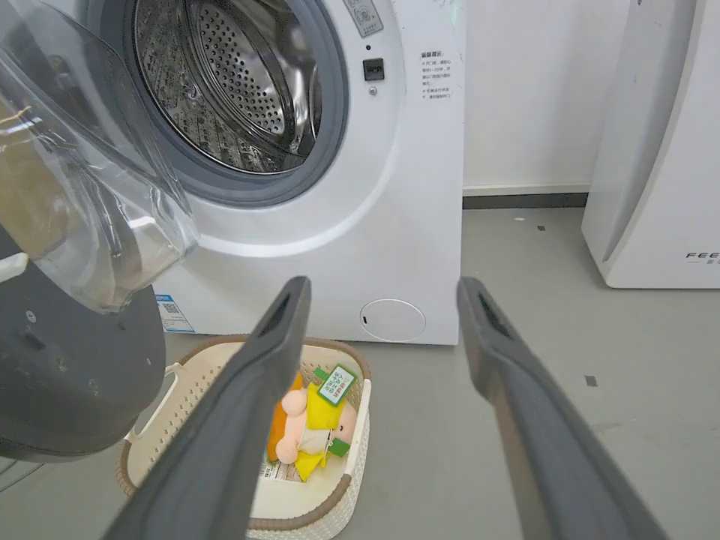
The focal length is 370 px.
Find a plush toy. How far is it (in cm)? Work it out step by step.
Position in the image: (319, 422)
Edge pixels: (278, 458), (332, 404)
Apparent size = √((332 − 278)² + (458 − 404)²) = 76 px
Real size ≈ 10.7 cm
Distance = focal length × real size / apparent size = 370 × 10.7 / 76 = 52.1 cm
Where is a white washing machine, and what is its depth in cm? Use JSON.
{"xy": [303, 91], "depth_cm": 80.2}
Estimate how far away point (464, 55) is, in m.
0.372
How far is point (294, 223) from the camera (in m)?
0.560
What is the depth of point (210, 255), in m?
0.606
